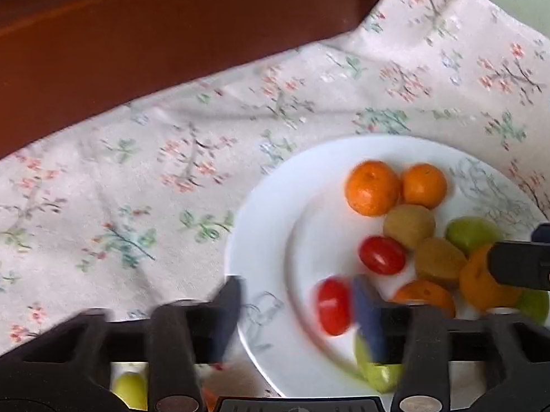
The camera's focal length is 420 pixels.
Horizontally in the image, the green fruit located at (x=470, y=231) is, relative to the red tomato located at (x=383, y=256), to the right.
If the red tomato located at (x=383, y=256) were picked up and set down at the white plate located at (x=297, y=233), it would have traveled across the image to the left.
